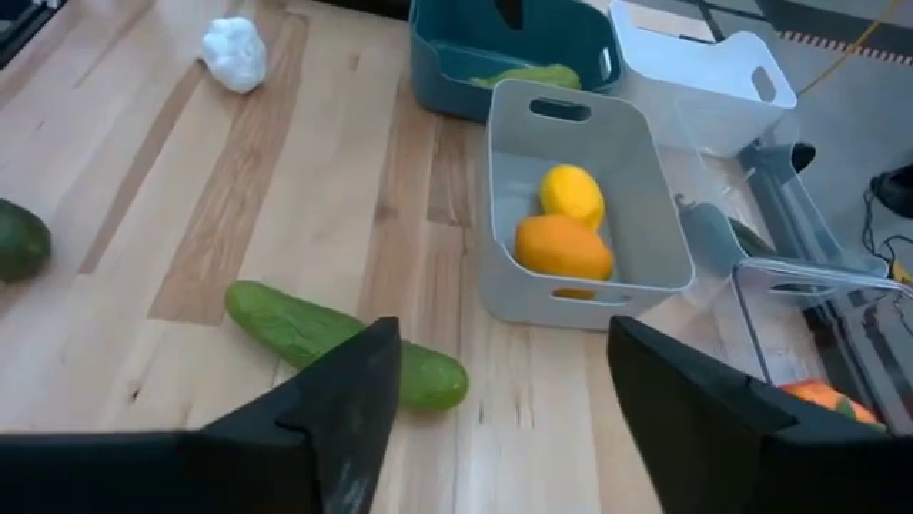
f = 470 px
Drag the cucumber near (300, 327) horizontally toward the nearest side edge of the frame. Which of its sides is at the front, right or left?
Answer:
left
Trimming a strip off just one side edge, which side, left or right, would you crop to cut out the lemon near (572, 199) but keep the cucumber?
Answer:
right
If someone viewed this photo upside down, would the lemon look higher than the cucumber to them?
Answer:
no
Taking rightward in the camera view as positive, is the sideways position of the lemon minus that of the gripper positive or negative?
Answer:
positive
